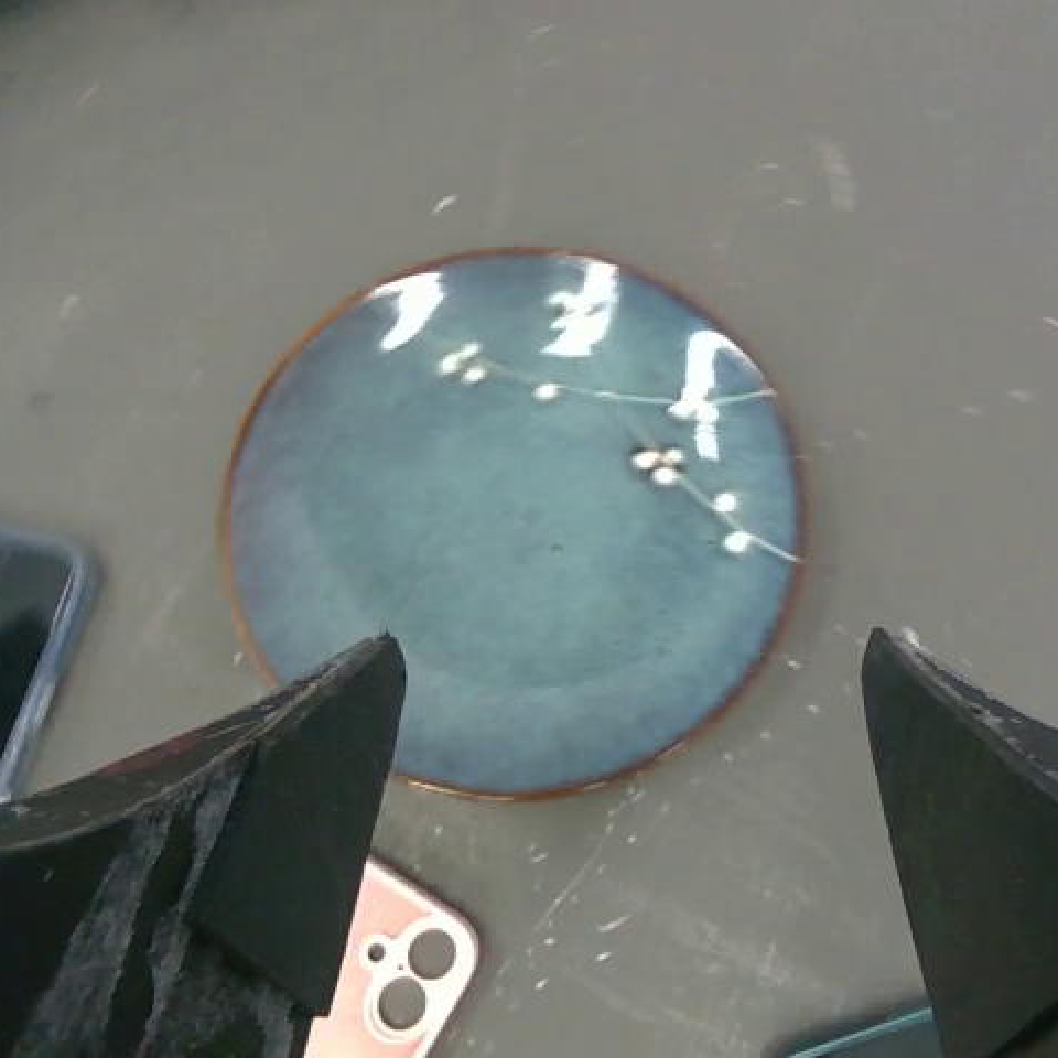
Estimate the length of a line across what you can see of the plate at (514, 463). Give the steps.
True size ~ 20.9 cm
Edges: (297, 348), (739, 688)
Size in pixels = sqrt((739 - 297)**2 + (688 - 348)**2) = 558 px
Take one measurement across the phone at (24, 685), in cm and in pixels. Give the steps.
True size ~ 8.9 cm
Edges: (24, 530), (24, 770)
Size in pixels = 770 - 530 = 240 px
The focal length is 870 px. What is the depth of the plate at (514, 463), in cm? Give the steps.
Depth = focal length * true size / size in pixels = 870 * 20.9 / 558 = 32.6 cm
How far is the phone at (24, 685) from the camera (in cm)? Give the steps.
Depth = focal length * true size / size in pixels = 870 * 8.9 / 240 = 32.3 cm
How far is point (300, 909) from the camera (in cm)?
10.5
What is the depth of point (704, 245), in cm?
38.4
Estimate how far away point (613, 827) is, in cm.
31.0
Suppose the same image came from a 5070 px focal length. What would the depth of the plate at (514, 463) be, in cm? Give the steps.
Depth = focal length * true size / size in pixels = 5070 * 20.9 / 558 = 189.9 cm
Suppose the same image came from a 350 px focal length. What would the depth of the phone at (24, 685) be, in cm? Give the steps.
Depth = focal length * true size / size in pixels = 350 * 8.9 / 240 = 13.0 cm
